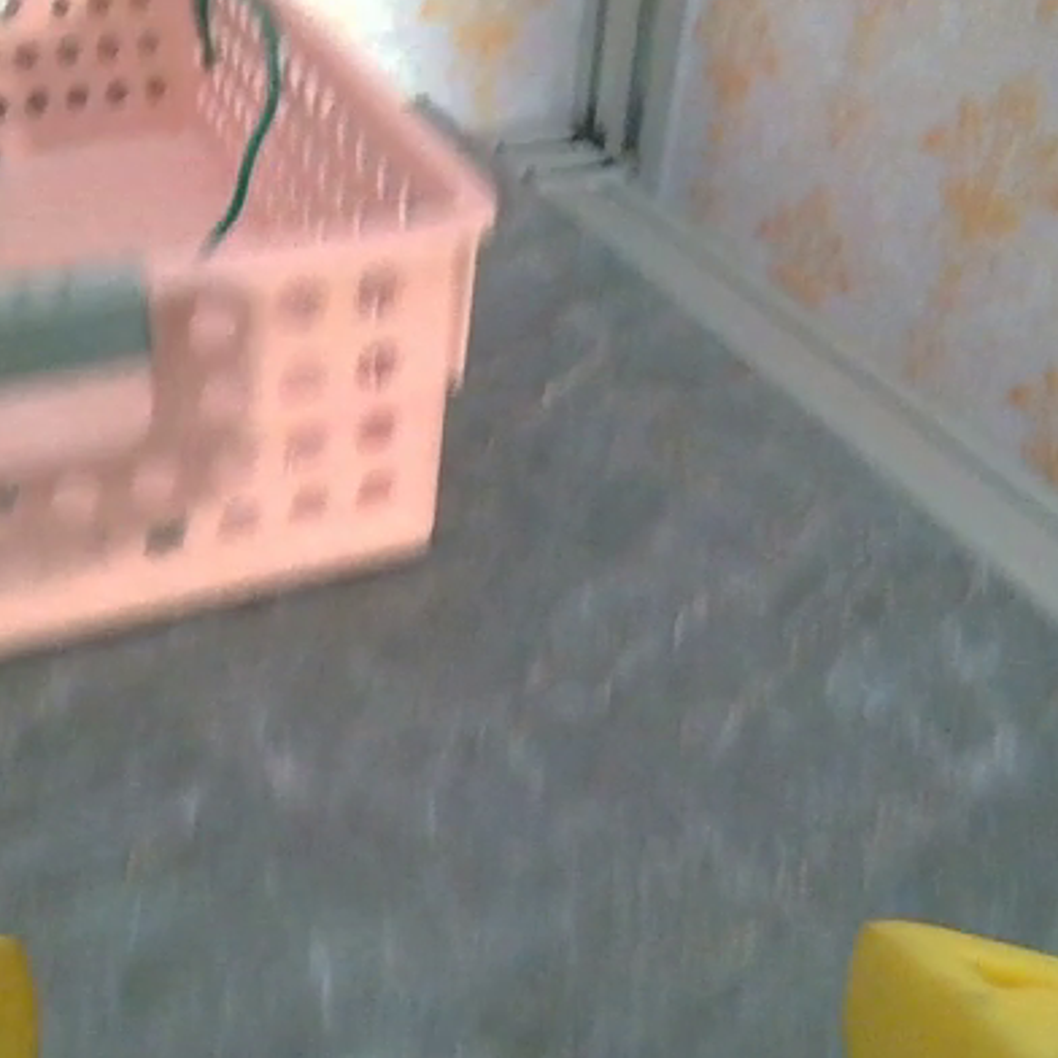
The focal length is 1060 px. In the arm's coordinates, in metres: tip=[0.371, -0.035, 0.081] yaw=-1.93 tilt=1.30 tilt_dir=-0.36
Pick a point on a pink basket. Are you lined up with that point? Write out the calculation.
Pink basket: pixel (233, 433)
Going straight down, the gripper lands: below the image
Error right in the image ≈ -0.037 m
Error up in the image ≈ 0.116 m
Image right, in the arm's axes = (cos(yaw), sin(yaw)) = (cos(-1.93), sin(-1.93)) = (-0.352, -0.936)
Image up, in the arm's axes = (-sin(yaw), cos(yaw)) = (0.936, -0.352)
Move = error right × image right + error up × image up = -0.037 × (-0.352, -0.936) + 0.116 × (0.936, -0.352) = (0.122, -0.006) m
New position = tip + move = (0.371, -0.035) + (0.122, -0.006) = (0.493, -0.041) m
Distance to move = √(0.122² + (-0.006)²) = 0.122 m
Lined up (within 0.02 m)? 0.122 ≥ 0.02, so no
